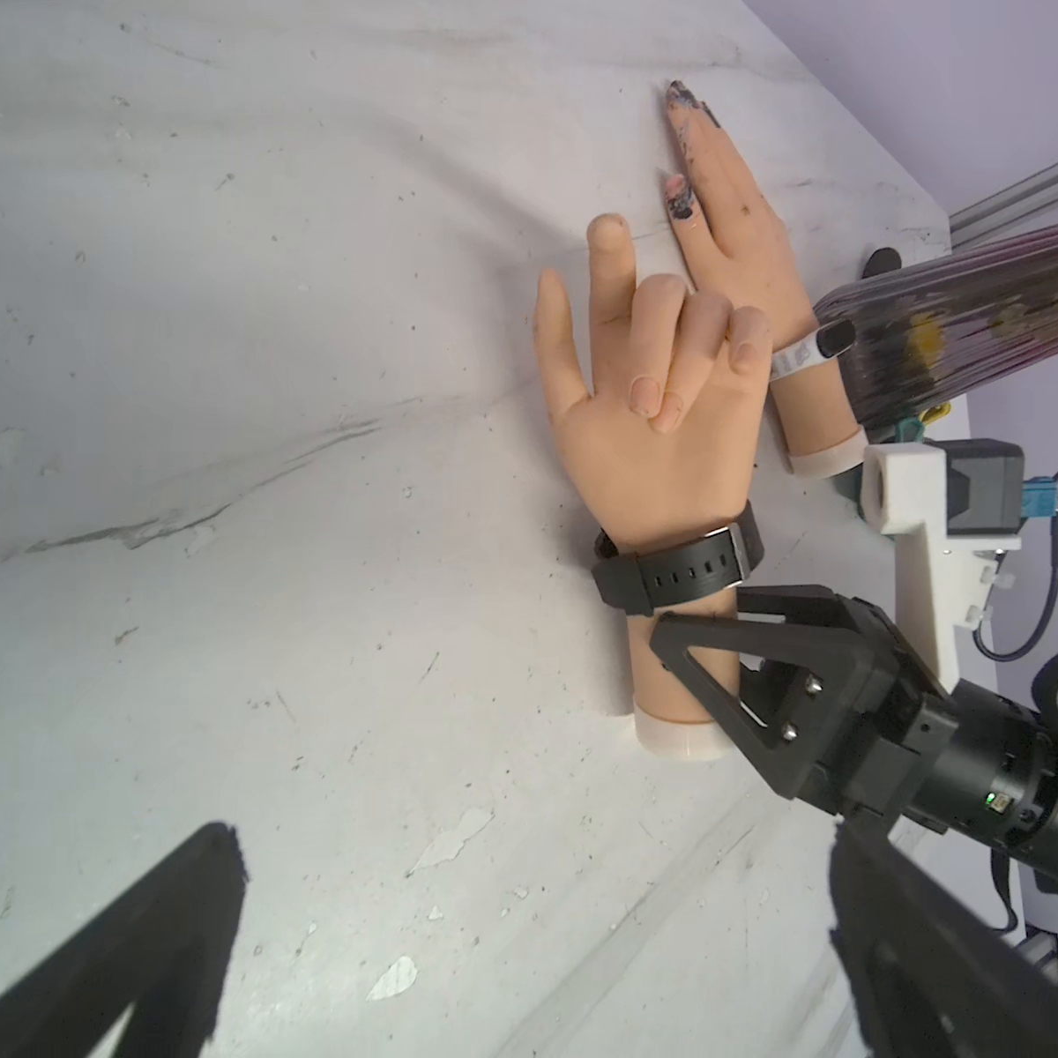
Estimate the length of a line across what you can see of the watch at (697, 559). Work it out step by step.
True size ~ 7.4 cm
Edge pixels: (594, 581), (762, 546)
Apparent size = sqrt((762 - 594)**2 + (581 - 546)**2) = 172 px
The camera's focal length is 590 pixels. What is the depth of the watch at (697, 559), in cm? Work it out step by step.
Depth = focal length * true size / apparent size = 590 * 7.4 / 172 = 25.4 cm
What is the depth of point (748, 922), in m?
0.33
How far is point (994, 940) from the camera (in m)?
0.07
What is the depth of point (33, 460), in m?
0.18
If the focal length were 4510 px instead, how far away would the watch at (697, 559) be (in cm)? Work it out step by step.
Depth = focal length * true size / apparent size = 4510 * 7.4 / 172 = 194.0 cm
